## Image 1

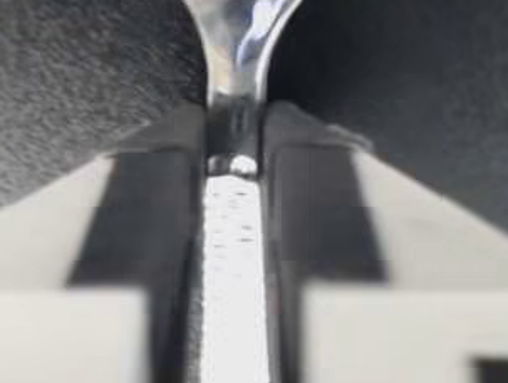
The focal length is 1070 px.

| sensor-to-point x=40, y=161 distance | 0.168 metres |
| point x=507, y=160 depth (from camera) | 0.163 metres |
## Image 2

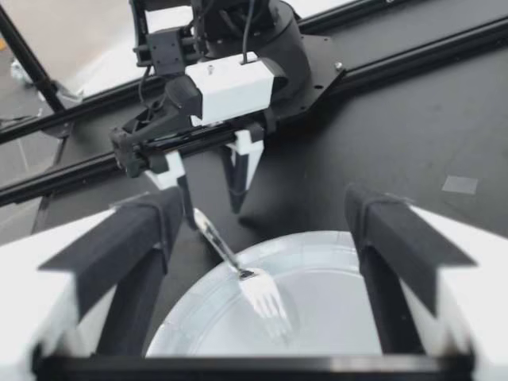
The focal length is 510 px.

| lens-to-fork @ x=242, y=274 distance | 0.438 metres |
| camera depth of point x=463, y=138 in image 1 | 0.161 metres |
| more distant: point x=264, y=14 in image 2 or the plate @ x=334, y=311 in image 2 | Point x=264, y=14 in image 2 |
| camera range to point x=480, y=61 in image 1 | 0.155 metres |
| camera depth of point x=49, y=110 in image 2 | 0.804 metres |
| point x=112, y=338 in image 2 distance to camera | 0.096 metres |
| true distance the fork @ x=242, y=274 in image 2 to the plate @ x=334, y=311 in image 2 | 0.086 metres |
